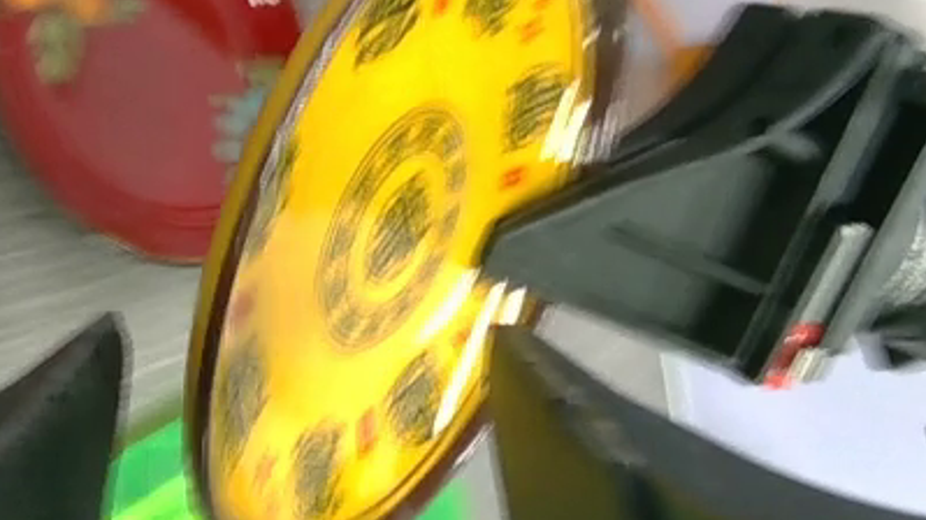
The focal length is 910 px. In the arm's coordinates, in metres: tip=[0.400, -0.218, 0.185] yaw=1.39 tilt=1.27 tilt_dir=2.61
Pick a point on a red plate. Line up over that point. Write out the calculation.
Red plate: pixel (133, 15)
Where the gripper would land: (251, 341)
Error right in the picture ≈ 0.072 m (measured parallel to the ground, though from here the point appears left of the landing spot)
Error up in the picture ≈ 0.134 m
Picture right, in the arm's axes = (cos(yaw), sin(yaw)) = (cos(1.39), sin(1.39)) = (0.180, 0.984)
Picture up, in the arm's axes = (-sin(yaw), cos(yaw)) = (-0.984, 0.180)
Move = error right × picture right + error up × picture up = 0.072 × (0.180, 0.984) + 0.134 × (-0.984, 0.180) = (-0.119, 0.095) m
New position = tip + move = (0.400, -0.218) + (-0.119, 0.095) = (0.281, -0.123) m
Length of the move = √((-0.119)² + 0.095²) = 0.152 m
Lined up before moving (within 0.02 m)? 0.152 ≥ 0.02, so no
